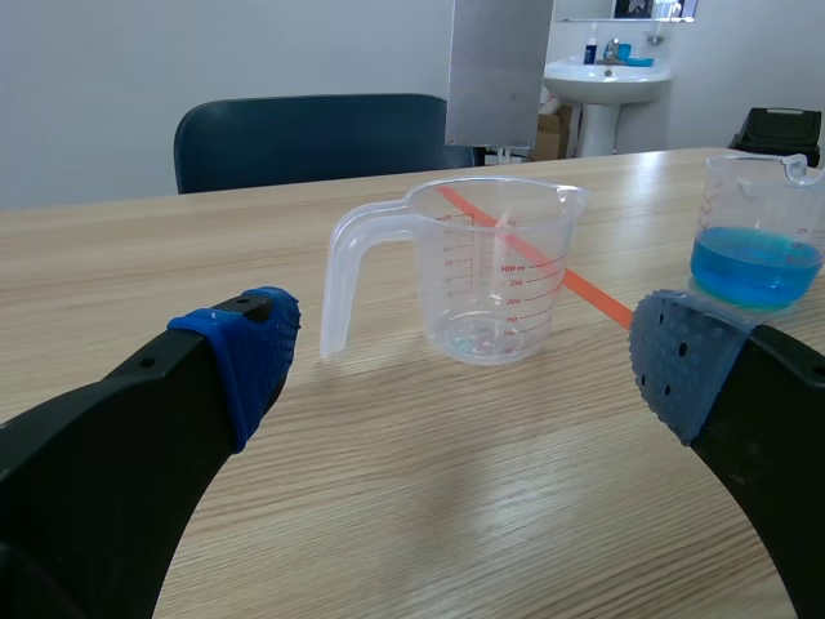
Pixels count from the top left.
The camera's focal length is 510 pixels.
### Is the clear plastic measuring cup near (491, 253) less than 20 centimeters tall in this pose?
yep

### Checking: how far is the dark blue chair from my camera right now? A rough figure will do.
It's 66 centimeters away.

